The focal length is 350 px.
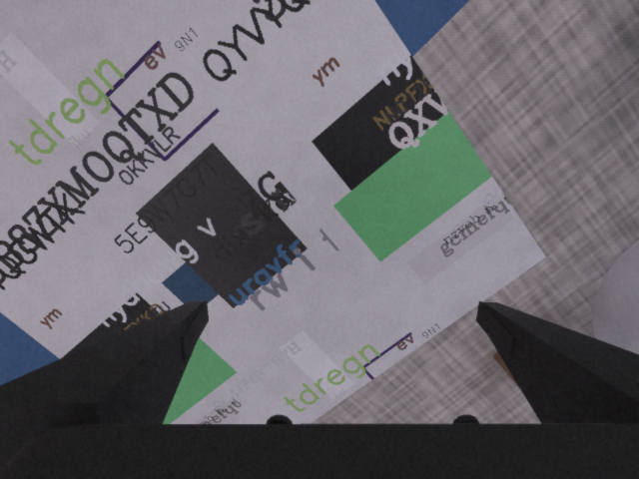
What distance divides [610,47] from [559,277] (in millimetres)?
99

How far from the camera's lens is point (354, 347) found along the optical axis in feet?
0.567

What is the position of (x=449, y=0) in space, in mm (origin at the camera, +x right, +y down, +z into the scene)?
(49, -91, 132)

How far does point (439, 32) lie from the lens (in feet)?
0.441

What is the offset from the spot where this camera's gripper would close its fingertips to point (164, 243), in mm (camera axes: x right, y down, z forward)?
(-78, -26, 19)

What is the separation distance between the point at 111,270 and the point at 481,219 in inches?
6.63

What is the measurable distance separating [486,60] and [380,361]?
0.143 m

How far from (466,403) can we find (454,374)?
20 millimetres

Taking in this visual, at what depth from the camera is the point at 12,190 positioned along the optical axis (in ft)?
0.474

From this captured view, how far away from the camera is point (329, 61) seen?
0.136 m

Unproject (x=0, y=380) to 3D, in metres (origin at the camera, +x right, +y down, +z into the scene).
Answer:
(-0.157, 0.069, 0.171)

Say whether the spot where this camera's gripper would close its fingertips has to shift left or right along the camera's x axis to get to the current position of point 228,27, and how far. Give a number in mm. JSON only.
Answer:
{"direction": "left", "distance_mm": 44}

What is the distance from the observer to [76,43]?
13.0 cm

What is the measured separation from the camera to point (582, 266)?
6.52 inches

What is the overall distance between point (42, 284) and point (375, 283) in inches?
5.98

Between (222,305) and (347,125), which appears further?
(222,305)

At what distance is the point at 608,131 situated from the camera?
0.148 meters

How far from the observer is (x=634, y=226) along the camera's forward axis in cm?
16.1

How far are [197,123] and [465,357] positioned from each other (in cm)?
16.8

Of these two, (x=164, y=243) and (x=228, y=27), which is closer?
(x=228, y=27)

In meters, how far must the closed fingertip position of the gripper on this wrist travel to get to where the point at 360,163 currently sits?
0.062

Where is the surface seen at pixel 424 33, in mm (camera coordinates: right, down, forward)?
(41, -80, 135)

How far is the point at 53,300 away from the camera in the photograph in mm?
159
